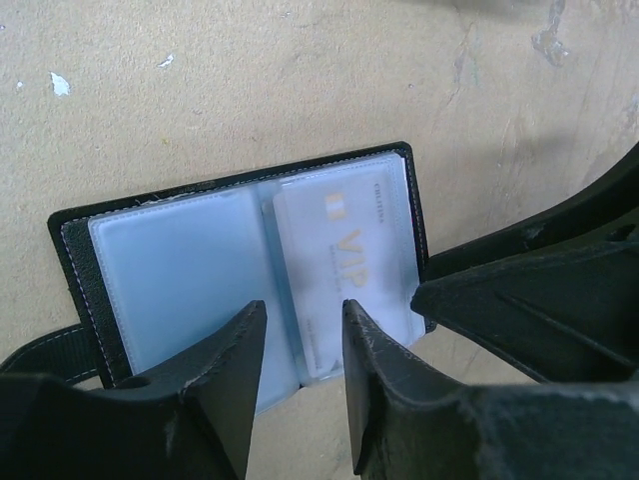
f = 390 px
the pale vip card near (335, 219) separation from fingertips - 4cm.
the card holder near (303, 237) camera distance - 17cm.
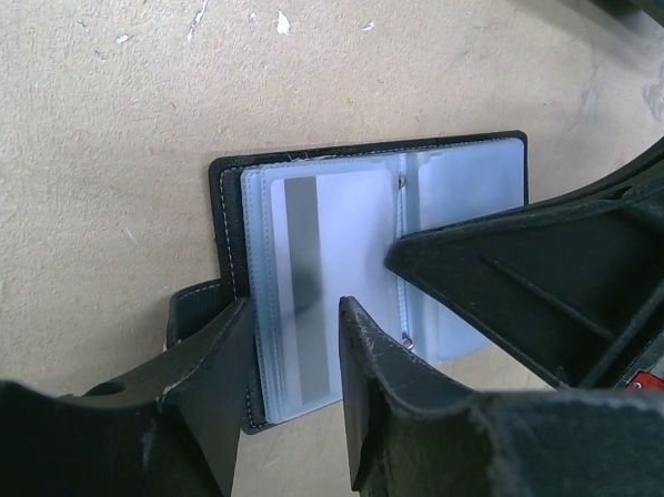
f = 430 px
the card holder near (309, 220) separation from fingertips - 3cm.
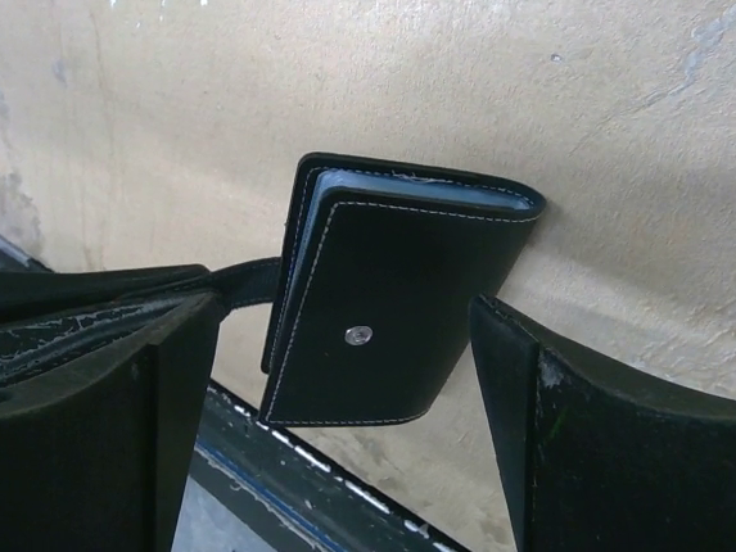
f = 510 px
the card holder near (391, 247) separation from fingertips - 2cm.
